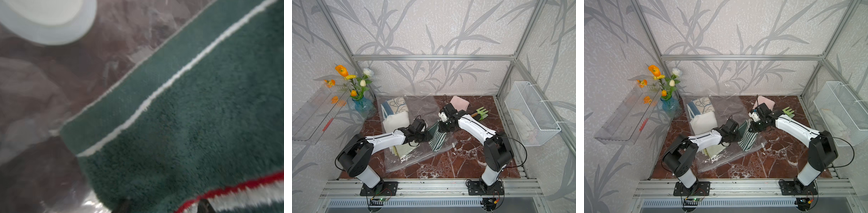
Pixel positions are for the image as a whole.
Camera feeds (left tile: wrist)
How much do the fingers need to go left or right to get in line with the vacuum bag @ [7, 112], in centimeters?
Should be 8.8 centimeters to the left.
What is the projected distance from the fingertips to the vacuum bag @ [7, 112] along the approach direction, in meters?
0.021 meters along the approach axis.
